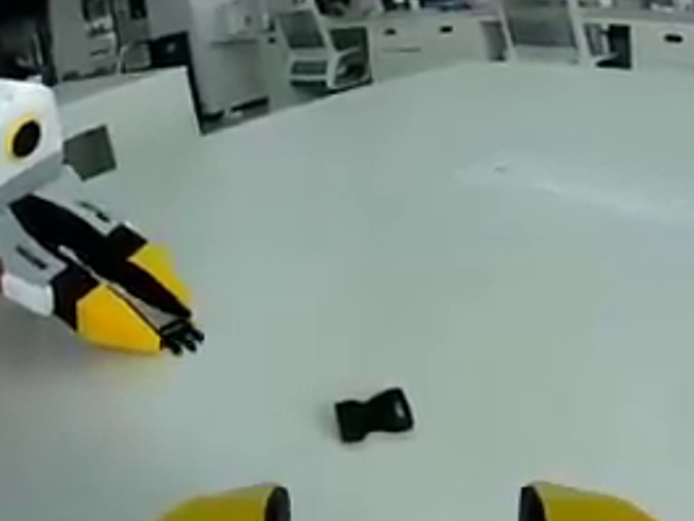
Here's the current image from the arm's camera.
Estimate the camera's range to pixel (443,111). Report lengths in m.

around 0.675 m

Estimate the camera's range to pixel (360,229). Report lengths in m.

around 0.384 m

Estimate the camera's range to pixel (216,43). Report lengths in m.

around 4.172 m

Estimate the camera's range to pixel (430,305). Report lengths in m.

around 0.284 m

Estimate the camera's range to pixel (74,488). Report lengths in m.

around 0.201 m

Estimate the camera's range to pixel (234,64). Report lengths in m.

around 4.346 m

